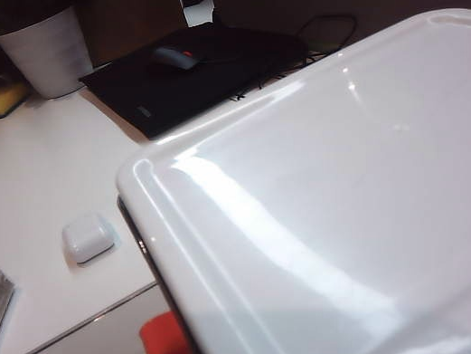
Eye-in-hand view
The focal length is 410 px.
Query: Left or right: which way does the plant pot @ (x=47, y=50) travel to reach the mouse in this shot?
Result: right
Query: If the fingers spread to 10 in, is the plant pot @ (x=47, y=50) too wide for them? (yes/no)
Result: No.
